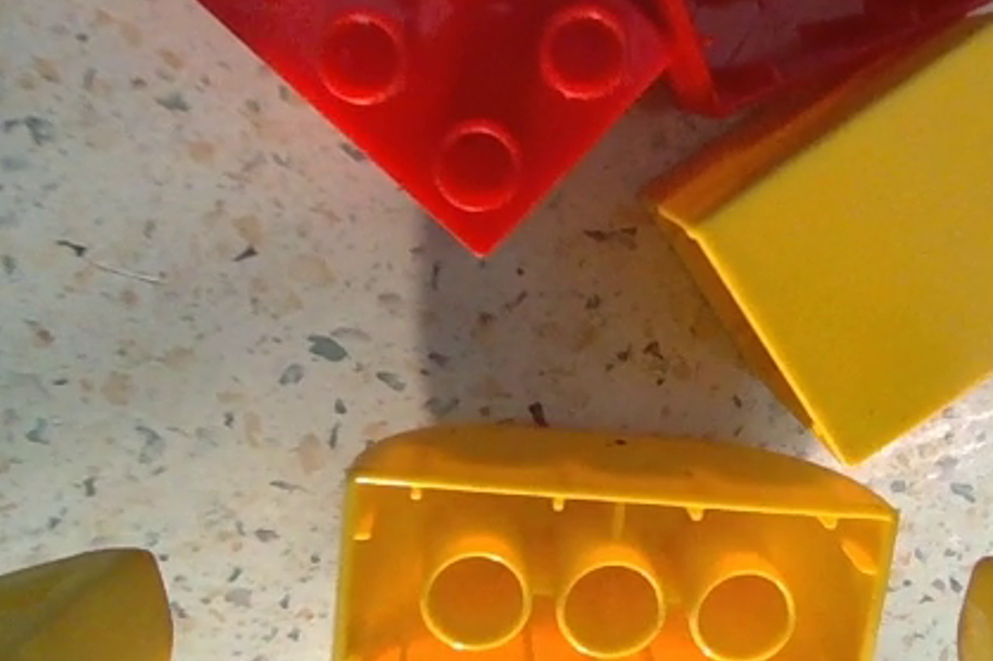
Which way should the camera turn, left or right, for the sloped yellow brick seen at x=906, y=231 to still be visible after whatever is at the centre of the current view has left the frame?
right

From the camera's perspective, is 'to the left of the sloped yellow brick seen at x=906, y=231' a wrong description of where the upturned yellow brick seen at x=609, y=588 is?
no

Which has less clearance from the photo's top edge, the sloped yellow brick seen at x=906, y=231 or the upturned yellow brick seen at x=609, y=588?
the sloped yellow brick

